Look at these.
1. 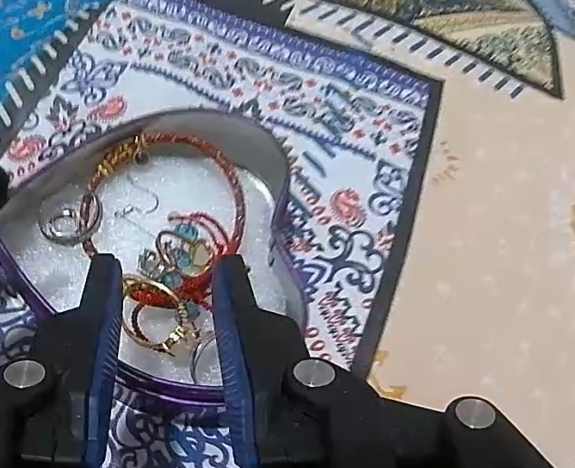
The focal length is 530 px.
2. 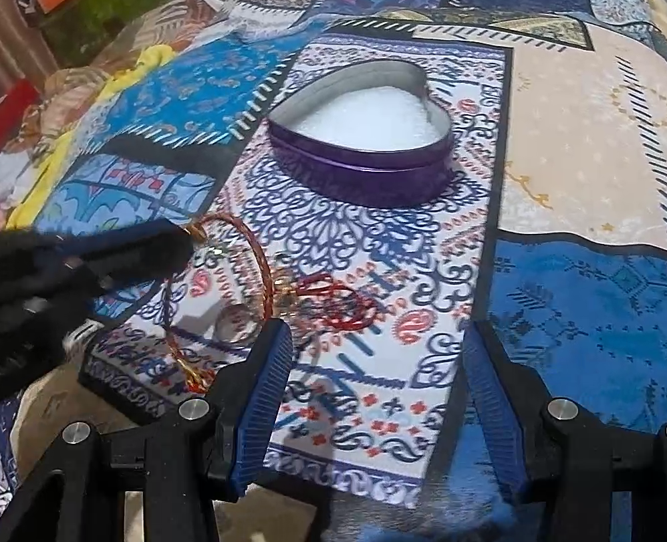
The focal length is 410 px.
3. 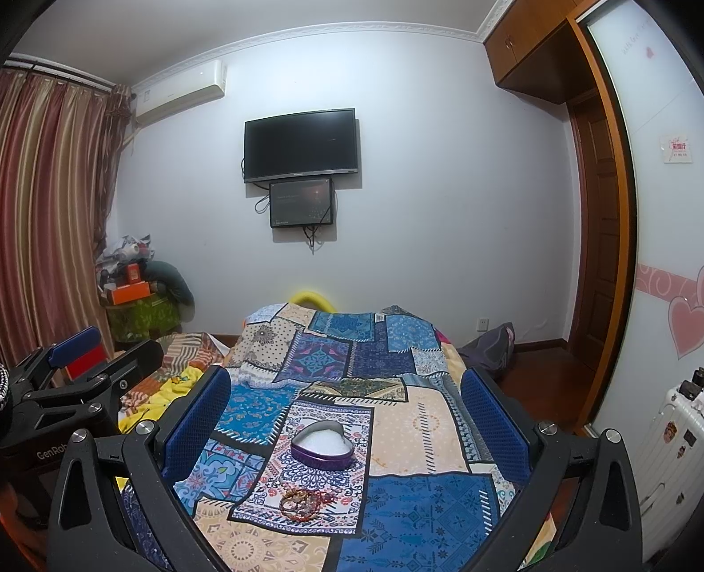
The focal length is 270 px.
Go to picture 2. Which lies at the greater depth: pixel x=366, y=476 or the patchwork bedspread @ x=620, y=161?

The patchwork bedspread @ x=620, y=161

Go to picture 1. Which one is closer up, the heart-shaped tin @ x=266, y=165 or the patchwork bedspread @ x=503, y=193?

The heart-shaped tin

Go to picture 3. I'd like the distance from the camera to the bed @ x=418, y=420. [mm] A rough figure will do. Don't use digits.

Four hundred ninety-one millimetres

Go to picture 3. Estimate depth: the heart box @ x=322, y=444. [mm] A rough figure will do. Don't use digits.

Four hundred millimetres

